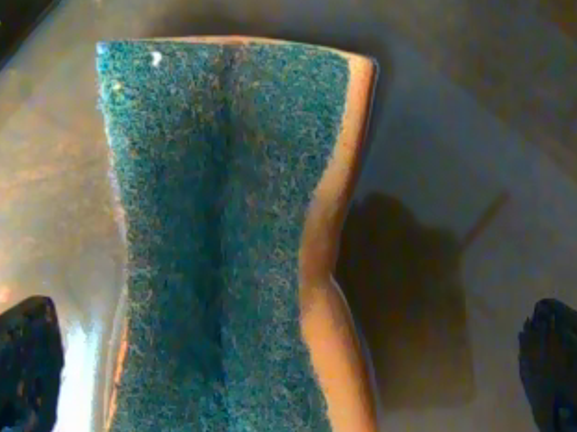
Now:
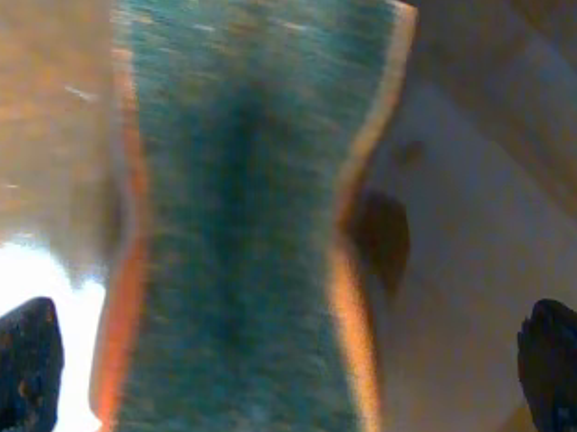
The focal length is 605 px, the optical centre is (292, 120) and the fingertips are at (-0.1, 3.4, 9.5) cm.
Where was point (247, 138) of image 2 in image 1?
[221, 185]
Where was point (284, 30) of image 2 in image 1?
[244, 87]
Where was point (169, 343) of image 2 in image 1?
[150, 376]
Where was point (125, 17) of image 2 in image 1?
[101, 85]
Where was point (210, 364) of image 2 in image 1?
[192, 397]
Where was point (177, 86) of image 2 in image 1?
[149, 142]
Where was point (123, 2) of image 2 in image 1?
[99, 73]
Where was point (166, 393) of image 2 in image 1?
[150, 424]
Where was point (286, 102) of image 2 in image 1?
[251, 151]
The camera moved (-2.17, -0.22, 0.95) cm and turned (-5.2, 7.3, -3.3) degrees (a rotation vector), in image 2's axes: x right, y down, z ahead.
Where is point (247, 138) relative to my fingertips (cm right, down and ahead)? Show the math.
Match in image 1: (221, 185)
Lens distortion: small
With the camera's turn undone = (221, 185) rotated by (5.2, -7.3, 3.3) degrees = (140, 124)
Parallax in x = 140 - 247 = -107 px
Pixels from centre = 140 - 292 = -152 px
Depth = (focal length × move right - pixels from centre × move ahead) / parallax = (605 × (-2.17) - (-152) × 0.95) / (-107) = (-1312.85 - (-144.4)) / (-107) = -1168.45 / (-107) = 10.9 cm
Right of the camera = (x - centre x) × depth / focal length = (247 - 292) × 10.9 / 605 = -0.8 cm
Down from the camera = (y - centre y) × depth / focal length = (138 - 120) × 10.9 / 605 = 0.3 cm
Offset = (right, down, depth) - fingertips = (-0.8, 0.3, 10.9) - (-0.1, 3.4, 9.5) = (-0.7, -3.1, 1.4) cm
If I closed now, would that point be between the fingertips? no
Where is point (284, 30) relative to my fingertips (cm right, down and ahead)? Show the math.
Match in image 1: (244, 87)
Lens distortion: small
With the camera's turn undone = (244, 87) rotated by (5.2, -7.3, 3.3) degrees = (168, 25)
Parallax in x = 168 - 284 = -116 px
Pixels from centre = 168 - 292 = -124 px
Depth = (focal length × move right - pixels from centre × move ahead) / parallax = (605 × (-2.17) - (-124) × 0.95) / (-116) = (-1312.85 - (-117.8)) / (-116) = -1195.05 / (-116) = 10.3 cm
Right of the camera = (x - centre x) × depth / focal length = (284 - 292) × 10.3 / 605 = -0.1 cm
Down from the camera = (y - centre y) × depth / focal length = (30 - 120) × 10.3 / 605 = -1.5 cm
Offset = (right, down, depth) - fingertips = (-0.1, -1.5, 10.3) - (-0.1, 3.4, 9.5) = (0.0, -4.9, 0.8) cm
If I closed now, would that point be between the fingertips? no
